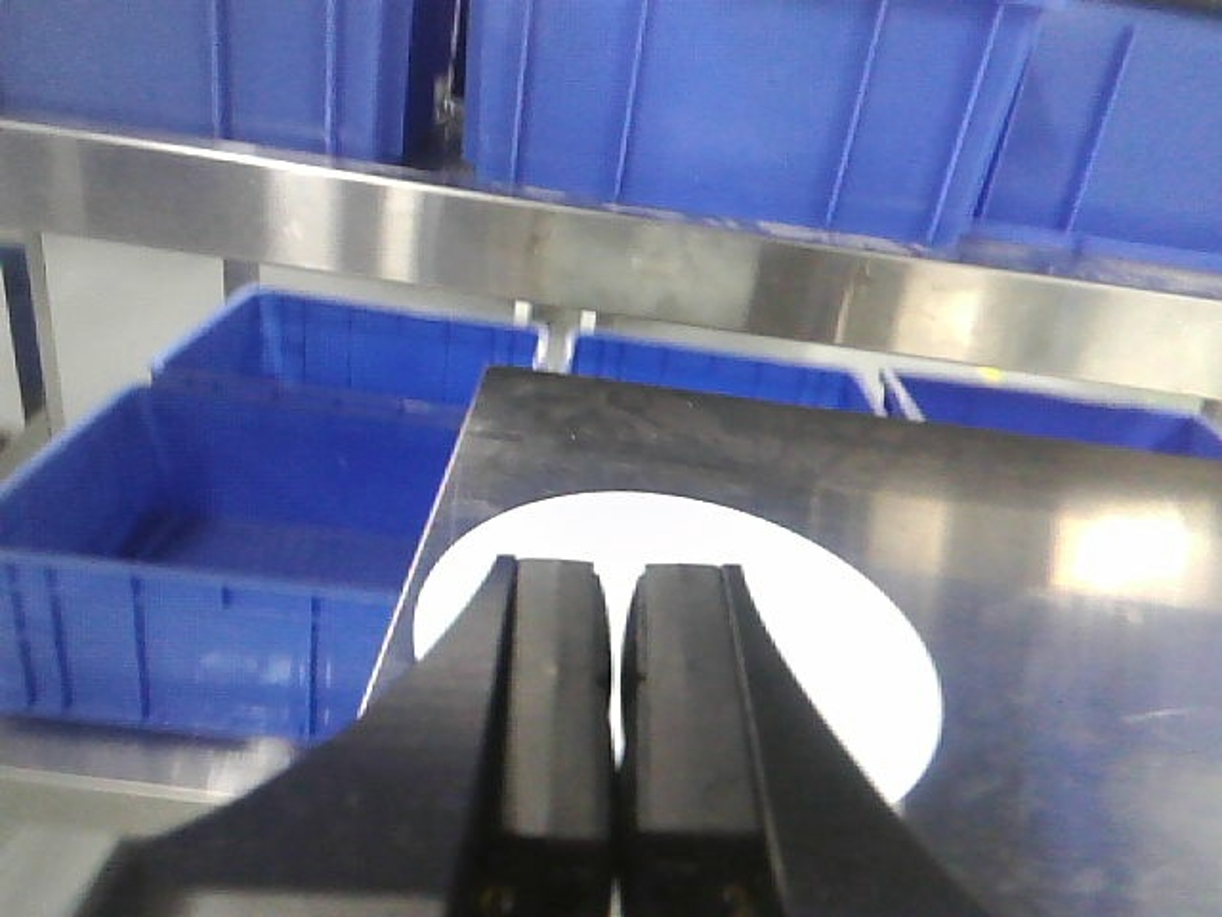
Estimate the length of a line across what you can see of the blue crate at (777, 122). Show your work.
True size ≈ 33.0 cm
Edge pixels: (468, 122), (1003, 122)
Apparent size = 1003 - 468 = 535 px
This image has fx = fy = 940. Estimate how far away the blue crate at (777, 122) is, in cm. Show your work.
Distance = focal length * true size / apparent size = 940 * 33.0 / 535 = 58.0 cm
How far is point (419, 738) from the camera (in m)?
0.079
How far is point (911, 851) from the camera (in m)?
0.069
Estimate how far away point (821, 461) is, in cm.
52.6
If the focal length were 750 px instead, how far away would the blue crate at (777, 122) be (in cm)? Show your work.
Distance = focal length * true size / apparent size = 750 * 33.0 / 535 = 46.3 cm
